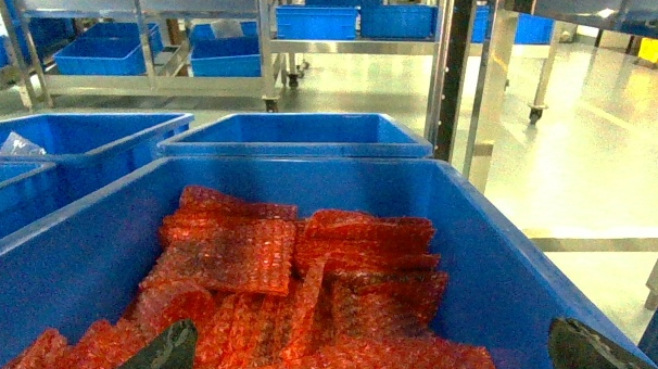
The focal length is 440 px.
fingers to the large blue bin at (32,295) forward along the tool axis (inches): 5.8
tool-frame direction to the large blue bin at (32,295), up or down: down
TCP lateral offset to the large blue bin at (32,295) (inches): 8.1 left
